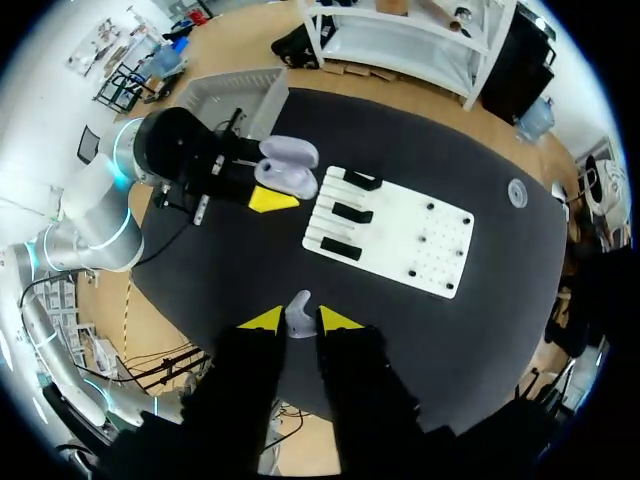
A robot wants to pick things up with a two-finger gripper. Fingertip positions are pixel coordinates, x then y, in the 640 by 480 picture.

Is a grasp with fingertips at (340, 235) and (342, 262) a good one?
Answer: Yes

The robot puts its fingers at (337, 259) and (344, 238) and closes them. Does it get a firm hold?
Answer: Yes

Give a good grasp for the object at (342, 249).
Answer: [[337, 260], [345, 237]]

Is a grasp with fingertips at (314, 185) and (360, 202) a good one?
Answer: No

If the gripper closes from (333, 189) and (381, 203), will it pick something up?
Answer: No

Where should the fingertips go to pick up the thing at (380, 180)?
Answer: [[358, 194], [365, 173]]

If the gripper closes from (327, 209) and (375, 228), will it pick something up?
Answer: Yes

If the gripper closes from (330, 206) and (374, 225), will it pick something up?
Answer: Yes

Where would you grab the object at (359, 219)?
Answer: [[348, 226], [355, 204]]

